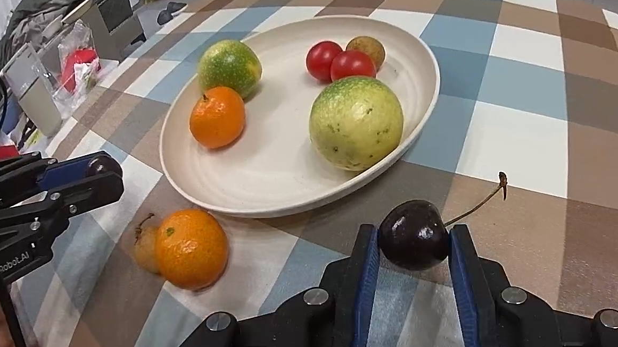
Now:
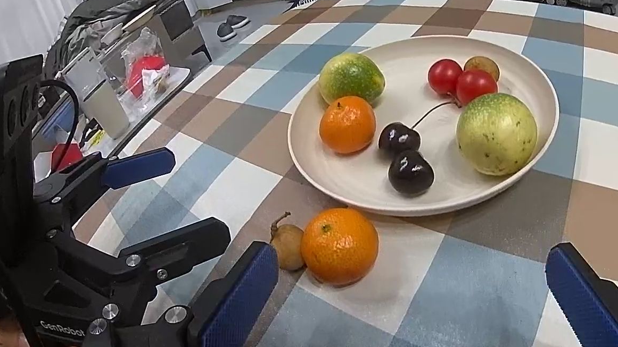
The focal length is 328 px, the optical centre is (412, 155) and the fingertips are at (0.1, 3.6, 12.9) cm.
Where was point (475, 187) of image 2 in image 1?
[334, 184]
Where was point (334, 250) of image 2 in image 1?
[174, 255]
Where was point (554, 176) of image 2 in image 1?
[431, 170]
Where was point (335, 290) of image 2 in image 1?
[193, 296]
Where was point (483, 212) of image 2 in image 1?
[342, 212]
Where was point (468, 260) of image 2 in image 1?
[318, 266]
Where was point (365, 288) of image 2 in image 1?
[218, 295]
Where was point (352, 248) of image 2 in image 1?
[193, 253]
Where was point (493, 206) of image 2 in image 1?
[354, 205]
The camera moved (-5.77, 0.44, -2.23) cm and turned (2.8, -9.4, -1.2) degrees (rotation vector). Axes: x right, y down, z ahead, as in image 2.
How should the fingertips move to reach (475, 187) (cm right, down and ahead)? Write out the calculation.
Match in image 1: (334, 184)
Lens distortion: small
Without the rotation = (334, 184) rotated by (-2.8, 9.4, 1.2) degrees = (388, 198)
Shift in x = 388 - 475 = -87 px
Pixels from centre = 388 - 412 = -24 px
Depth = (focal length · move right - pixels from centre · move ahead) / shift = (328 · (-5.77) - (-24) · (-2.23)) / (-87) = (-1892.56 - 53.52) / (-87) = -1946.08 / (-87) = 22.4 cm
Right of the camera = (x - centre x) · depth / focal length = (475 - 412) · 22.4 / 328 = 4.3 cm
Down from the camera = (y - centre y) · depth / focal length = (187 - 155) · 22.4 / 328 = 2.2 cm
Offset = (right, down, depth) - fingertips = (4.3, 2.2, 22.4) - (0.1, 3.6, 12.9) = (4.2, -1.4, 9.5) cm
Between the fingers? no
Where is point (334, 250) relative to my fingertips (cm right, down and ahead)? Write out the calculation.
Match in image 1: (174, 255)
Lens distortion: too large to triangulate
Depth by eye ≈ 16.8 cm
Right of the camera ≈ -4.3 cm
Down from the camera ≈ 5.1 cm
Offset = (right, down, depth) - fingertips = (-4.3, 5.1, 16.8) - (0.1, 3.6, 12.9) = (-4.4, 1.5, 3.9) cm
Between the fingers? no
